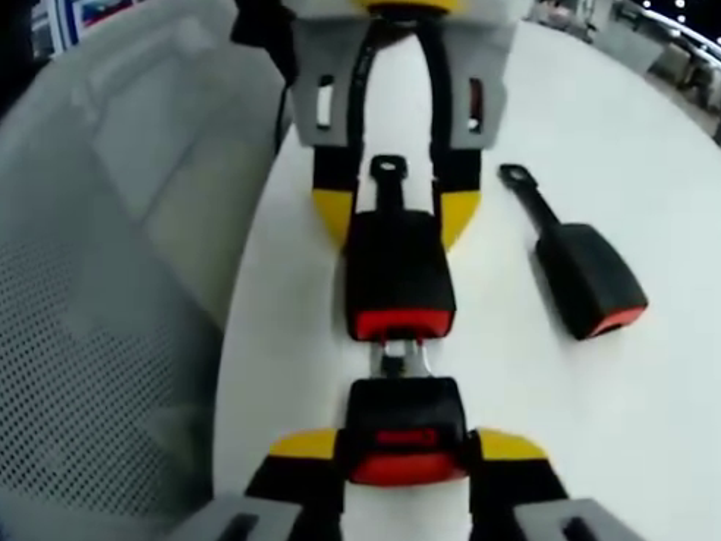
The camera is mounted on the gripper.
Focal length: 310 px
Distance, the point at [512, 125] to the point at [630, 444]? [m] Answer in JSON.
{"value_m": 0.312}
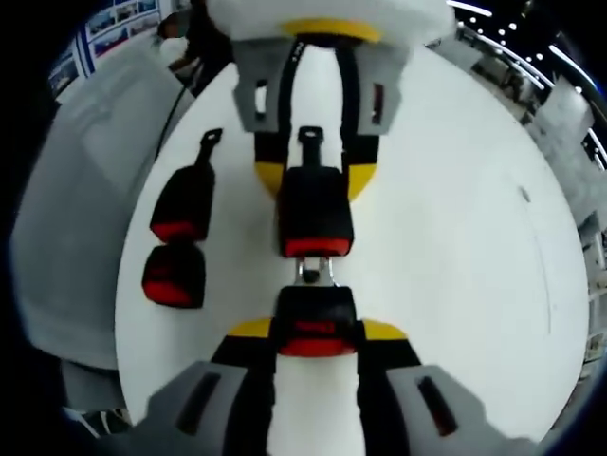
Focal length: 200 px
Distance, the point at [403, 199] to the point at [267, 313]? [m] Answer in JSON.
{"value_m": 0.159}
